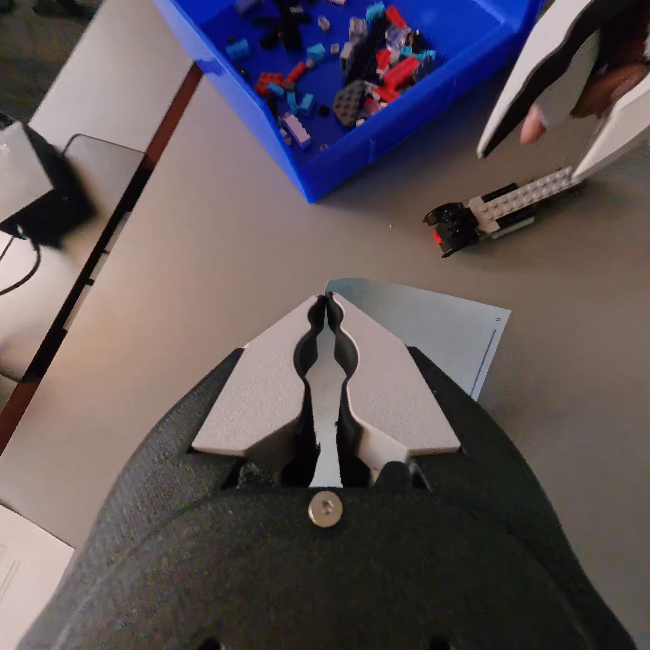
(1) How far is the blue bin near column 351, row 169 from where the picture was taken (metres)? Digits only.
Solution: 0.22
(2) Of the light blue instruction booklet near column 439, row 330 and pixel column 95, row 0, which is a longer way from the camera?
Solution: pixel column 95, row 0
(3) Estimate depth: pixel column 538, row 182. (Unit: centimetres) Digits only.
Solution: 22
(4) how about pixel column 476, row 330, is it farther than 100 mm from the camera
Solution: Yes
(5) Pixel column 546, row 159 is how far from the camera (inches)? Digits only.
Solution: 9
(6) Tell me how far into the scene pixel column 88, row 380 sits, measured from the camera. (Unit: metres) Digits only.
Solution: 0.24
